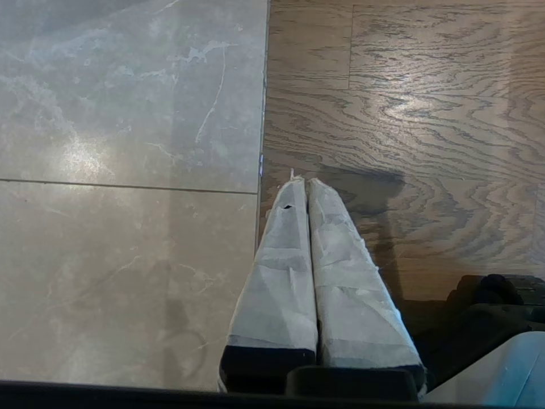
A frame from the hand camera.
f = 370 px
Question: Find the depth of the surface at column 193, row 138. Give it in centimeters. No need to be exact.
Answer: 58

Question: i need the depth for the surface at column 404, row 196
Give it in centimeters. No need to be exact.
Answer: 57

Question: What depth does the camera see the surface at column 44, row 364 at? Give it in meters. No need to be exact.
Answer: 0.61

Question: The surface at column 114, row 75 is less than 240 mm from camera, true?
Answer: no

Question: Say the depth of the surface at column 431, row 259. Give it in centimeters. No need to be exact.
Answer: 58

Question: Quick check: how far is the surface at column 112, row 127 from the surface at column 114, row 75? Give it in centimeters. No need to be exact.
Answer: 8

